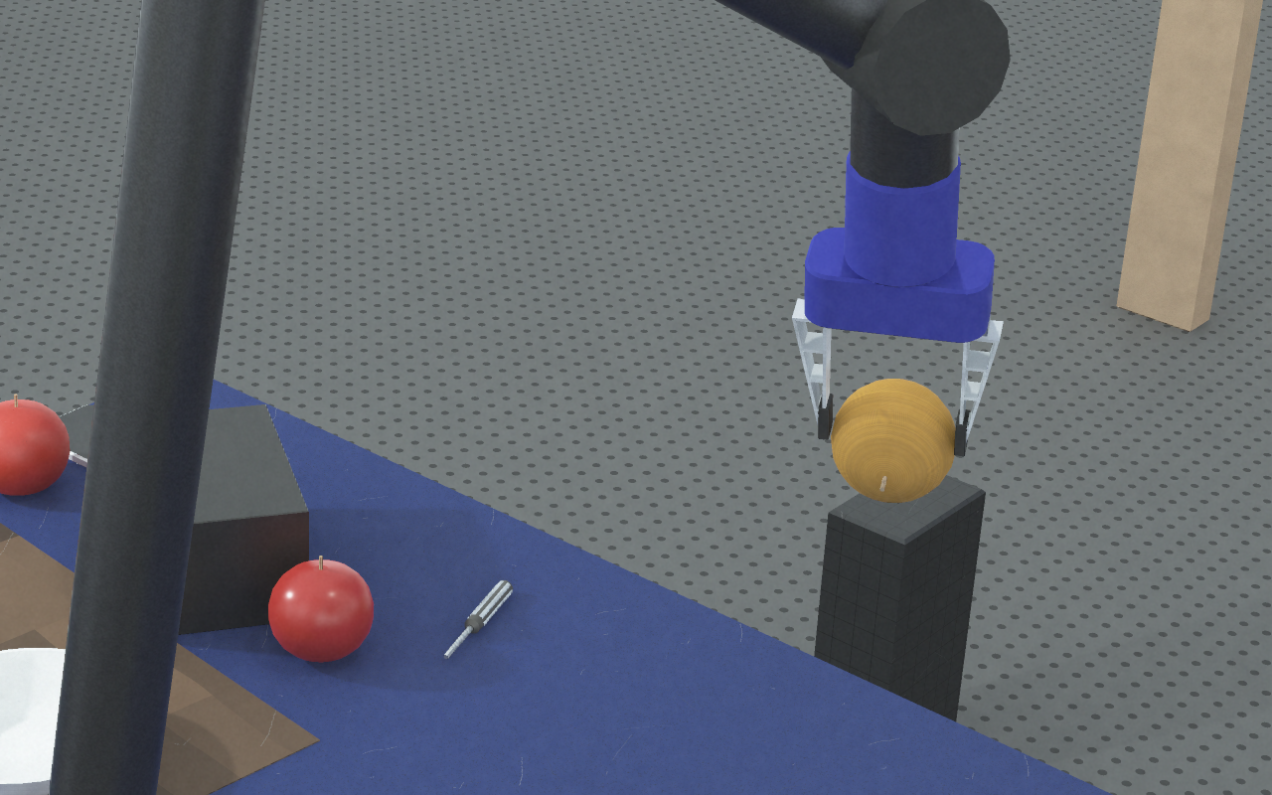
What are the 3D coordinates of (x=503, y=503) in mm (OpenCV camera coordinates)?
(-184, 147, 3587)

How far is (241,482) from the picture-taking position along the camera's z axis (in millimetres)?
1859

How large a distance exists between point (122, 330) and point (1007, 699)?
2.142 m

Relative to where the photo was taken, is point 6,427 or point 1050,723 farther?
point 1050,723

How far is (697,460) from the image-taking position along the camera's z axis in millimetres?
3728

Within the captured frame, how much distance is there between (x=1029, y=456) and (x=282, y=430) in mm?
1878

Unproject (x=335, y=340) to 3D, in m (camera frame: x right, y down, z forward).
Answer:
(-0.466, -0.089, 4.017)

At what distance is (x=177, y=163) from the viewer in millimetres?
1193

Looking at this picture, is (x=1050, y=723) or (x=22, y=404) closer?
(x=22, y=404)

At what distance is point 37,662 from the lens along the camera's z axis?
5.730 feet

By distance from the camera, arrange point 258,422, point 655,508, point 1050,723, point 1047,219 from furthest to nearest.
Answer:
point 1047,219 > point 655,508 > point 1050,723 > point 258,422

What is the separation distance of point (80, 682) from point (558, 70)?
12.907ft

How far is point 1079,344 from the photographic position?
13.599 feet

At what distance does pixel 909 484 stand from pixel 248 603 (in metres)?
0.611

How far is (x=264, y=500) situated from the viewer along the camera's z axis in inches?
72.36

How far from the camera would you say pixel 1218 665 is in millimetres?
3309

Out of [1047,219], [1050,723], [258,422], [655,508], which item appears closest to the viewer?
[258,422]

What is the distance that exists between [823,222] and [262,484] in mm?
2770

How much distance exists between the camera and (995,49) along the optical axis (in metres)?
1.249

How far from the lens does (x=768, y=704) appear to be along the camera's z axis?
1805mm

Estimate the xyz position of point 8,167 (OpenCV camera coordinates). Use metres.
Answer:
(-1.106, -0.406, 4.567)

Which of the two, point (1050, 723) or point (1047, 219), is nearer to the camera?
point (1050, 723)

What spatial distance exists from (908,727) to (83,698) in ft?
2.200
